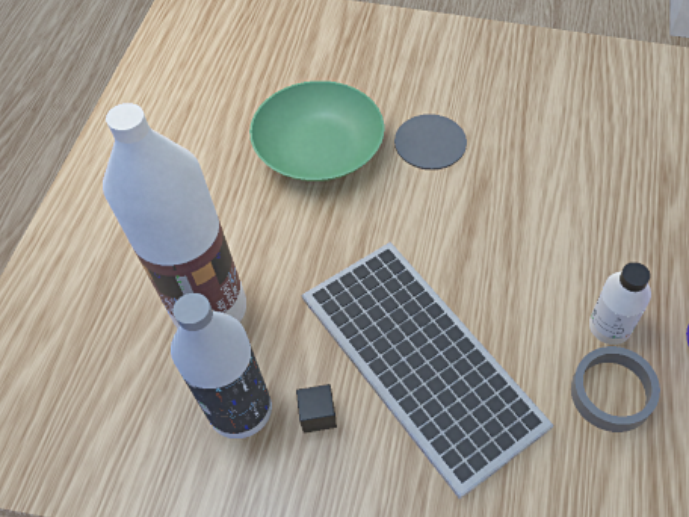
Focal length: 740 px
Camera distance of the bowl @ [316, 130] (mm)? Number only.
1046

Can you tell how far the bottle @ [169, 215] is from the camera (mm)? Number only.
691

Which is more close to camera, the keyboard @ [428, 368] or the point at [331, 83]?
keyboard @ [428, 368]

i need the depth for the point at [287, 139]
In mm, please. Number only.
1039

what depth is the point at [142, 345] at
In mm, please. Number only.
880

